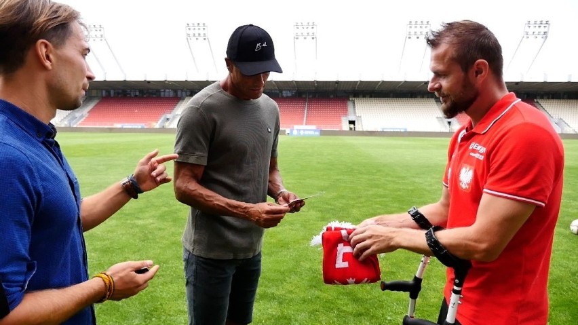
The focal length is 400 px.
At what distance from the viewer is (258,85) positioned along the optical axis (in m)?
2.65

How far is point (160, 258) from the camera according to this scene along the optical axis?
5.38 m

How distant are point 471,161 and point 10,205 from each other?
1.88m

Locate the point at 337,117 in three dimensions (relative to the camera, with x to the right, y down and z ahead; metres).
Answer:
(5.85, -5.40, 48.69)

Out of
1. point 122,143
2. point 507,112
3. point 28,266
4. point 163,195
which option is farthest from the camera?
point 122,143

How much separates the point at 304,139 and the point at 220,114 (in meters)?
29.6

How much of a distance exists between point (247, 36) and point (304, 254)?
3.70 m

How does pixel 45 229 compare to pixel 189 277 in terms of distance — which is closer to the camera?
pixel 45 229

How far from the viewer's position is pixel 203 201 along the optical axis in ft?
8.23

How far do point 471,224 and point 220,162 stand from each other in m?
1.52

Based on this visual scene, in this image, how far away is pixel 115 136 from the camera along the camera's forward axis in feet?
110

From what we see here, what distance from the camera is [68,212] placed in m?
1.47

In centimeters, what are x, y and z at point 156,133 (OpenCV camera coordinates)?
(-1293, -284, 3938)

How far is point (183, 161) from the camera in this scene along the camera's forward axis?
253 cm

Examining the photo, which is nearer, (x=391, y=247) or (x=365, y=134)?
(x=391, y=247)

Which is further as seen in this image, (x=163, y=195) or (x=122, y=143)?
(x=122, y=143)

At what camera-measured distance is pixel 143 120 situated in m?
49.2

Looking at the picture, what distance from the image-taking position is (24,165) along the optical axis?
4.19 ft

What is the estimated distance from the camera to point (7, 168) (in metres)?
1.23

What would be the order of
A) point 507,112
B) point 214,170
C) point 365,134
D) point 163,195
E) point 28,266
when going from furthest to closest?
point 365,134 > point 163,195 > point 214,170 > point 507,112 > point 28,266

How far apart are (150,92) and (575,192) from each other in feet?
175

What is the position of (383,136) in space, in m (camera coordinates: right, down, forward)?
(9.17, -2.56, 39.12)

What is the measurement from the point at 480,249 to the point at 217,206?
1.49 meters
